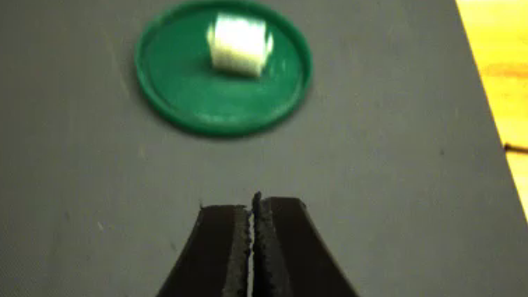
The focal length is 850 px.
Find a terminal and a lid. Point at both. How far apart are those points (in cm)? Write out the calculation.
Terminal: pixel (236, 43), depth ≈ 39.8 cm
Lid: pixel (200, 95), depth ≈ 40.0 cm
Difference in the image plane ≈ 3.0 cm
Depth difference = 40.0 − 39.8 = 0.2 cm
Total distance = √(difference in the image plane² + depth difference²) = √(3.0² + 0.2²) = 3.0 cm
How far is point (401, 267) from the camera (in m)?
0.362
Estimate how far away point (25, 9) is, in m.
0.435
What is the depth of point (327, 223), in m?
0.369
